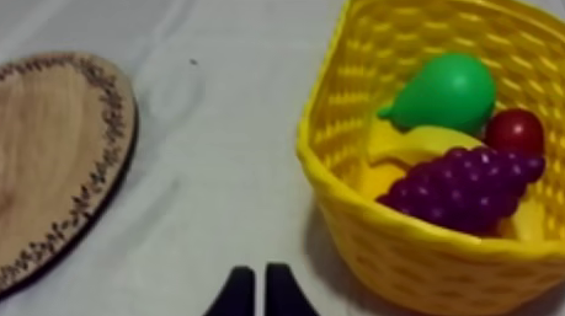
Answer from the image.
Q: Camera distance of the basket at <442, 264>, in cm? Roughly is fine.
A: 20 cm
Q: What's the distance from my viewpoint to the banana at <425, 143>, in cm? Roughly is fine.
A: 33 cm
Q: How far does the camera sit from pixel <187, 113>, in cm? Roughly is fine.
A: 40 cm
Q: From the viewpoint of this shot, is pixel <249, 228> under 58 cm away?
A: yes
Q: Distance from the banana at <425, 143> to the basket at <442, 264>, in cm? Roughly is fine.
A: 15 cm
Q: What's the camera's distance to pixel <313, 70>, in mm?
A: 429 mm
